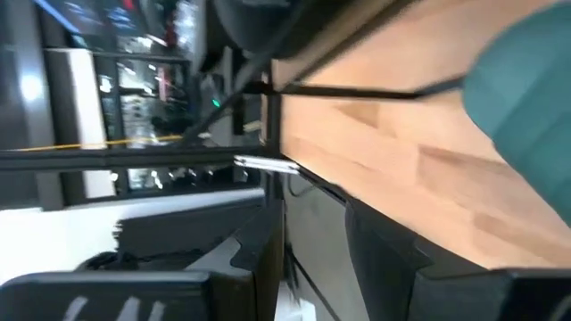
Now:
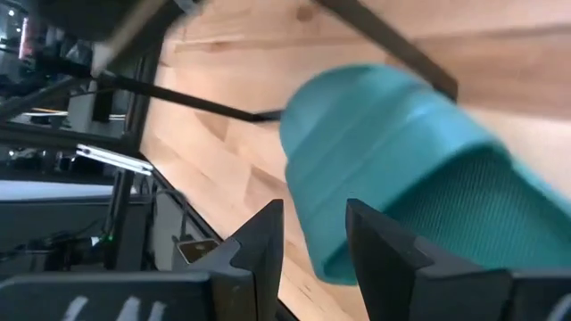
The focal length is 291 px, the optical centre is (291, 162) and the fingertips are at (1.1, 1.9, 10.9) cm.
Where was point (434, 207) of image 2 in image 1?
out of view
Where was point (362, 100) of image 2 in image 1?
out of view
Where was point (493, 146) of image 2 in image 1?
out of view
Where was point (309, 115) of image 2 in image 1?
[515, 76]
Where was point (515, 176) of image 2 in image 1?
out of view
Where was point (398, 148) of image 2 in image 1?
out of view
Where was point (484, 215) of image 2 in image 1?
out of view
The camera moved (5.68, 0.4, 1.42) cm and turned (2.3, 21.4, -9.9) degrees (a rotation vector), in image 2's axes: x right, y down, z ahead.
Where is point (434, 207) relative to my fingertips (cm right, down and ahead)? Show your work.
Same point in image 1: out of view, so can't triangulate
Estimated depth ≈ 15.4 cm
Right of the camera = (x - centre x) × depth / focal length = (434 - 291) × 15.4 / 291 = 7.6 cm
Down from the camera = (y - centre y) × depth / focal length = (207 - 162) × 15.4 / 291 = 2.4 cm
Offset = (right, down, depth) - fingertips = (7.6, 2.4, 15.4) - (1.1, 1.9, 10.9) = (6.5, 0.5, 4.5) cm
Between the fingers? no
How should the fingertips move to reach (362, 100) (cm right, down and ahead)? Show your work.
Same point in image 1: out of view, so can't triangulate
Estimated depth ≈ 15.6 cm
Right of the camera = (x - centre x) × depth / focal length = (362 - 291) × 15.6 / 291 = 3.8 cm
Down from the camera = (y - centre y) × depth / focal length = (100 - 162) × 15.6 / 291 = -3.3 cm
Offset = (right, down, depth) - fingertips = (3.8, -3.3, 15.6) - (1.1, 1.9, 10.9) = (2.7, -5.2, 4.7) cm
Between the fingers? no
